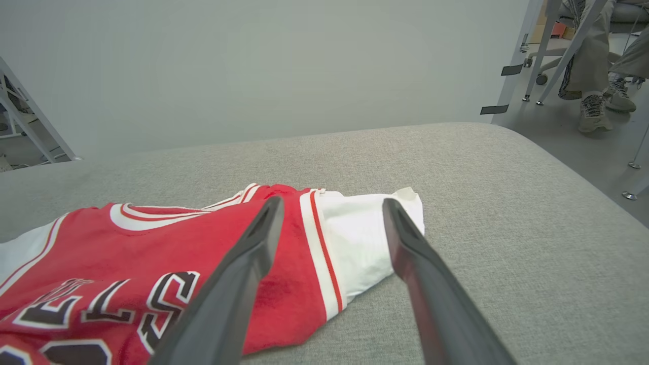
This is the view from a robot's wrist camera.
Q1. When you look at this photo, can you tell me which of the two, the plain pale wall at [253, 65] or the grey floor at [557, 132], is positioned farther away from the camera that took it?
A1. the grey floor

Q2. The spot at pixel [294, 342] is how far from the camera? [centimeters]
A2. 16.1cm

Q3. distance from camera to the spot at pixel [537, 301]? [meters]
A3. 0.174m

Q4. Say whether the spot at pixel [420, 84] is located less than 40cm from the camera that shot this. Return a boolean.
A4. false

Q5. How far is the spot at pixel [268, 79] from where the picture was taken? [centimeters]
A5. 56.8cm

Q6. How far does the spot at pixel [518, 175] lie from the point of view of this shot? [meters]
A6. 0.290m

